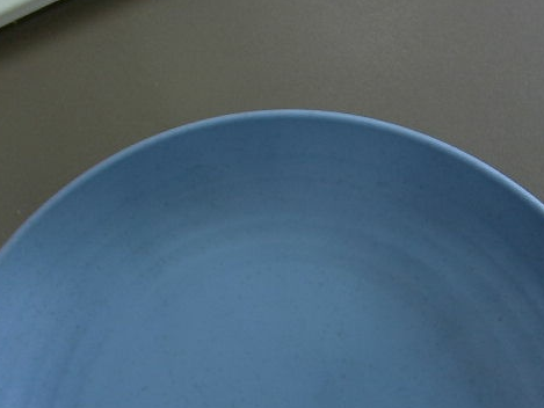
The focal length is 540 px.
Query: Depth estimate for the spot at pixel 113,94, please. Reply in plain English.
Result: That's 21.8 cm.
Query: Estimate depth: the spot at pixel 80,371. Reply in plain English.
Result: Roughly 18.5 cm.
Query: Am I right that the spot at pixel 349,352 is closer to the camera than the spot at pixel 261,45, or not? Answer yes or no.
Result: yes
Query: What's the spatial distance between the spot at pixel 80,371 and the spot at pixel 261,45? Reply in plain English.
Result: Just about 13.8 cm.
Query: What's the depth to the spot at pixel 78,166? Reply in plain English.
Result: The spot at pixel 78,166 sits about 21.2 cm away.
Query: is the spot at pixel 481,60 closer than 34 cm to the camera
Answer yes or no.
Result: yes
